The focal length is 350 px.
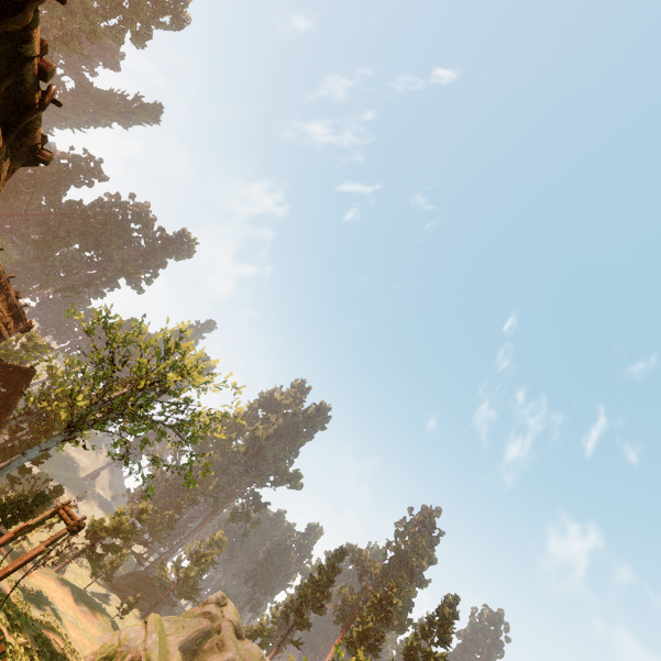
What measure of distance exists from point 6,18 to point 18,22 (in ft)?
0.44

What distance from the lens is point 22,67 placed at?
585cm

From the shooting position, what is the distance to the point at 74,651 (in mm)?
24764

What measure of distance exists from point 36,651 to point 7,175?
2253cm

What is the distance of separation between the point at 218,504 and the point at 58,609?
154 ft

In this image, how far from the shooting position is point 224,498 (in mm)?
77936

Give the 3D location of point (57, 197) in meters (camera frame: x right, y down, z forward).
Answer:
(-53.76, -26.07, 68.80)

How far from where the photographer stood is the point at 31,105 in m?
6.47

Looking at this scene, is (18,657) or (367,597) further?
(367,597)

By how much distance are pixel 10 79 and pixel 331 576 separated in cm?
5948

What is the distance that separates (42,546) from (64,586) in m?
38.6

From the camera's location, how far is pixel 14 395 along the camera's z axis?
2948cm

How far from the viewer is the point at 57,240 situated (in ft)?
212

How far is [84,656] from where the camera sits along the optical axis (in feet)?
88.7

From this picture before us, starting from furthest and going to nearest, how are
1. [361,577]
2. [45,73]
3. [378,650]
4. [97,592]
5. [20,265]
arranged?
1. [20,265]
2. [361,577]
3. [97,592]
4. [378,650]
5. [45,73]

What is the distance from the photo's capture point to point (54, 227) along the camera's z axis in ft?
224

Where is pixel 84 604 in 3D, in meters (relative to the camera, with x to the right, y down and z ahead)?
(-27.88, 30.91, 38.85)

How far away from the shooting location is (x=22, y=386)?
29.9 meters

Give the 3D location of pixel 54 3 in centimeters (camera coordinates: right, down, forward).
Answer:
(-3847, -4531, 4904)

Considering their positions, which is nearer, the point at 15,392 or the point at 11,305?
the point at 11,305

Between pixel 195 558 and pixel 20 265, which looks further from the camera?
pixel 20 265

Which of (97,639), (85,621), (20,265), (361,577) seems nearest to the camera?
(97,639)

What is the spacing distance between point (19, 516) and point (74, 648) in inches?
604
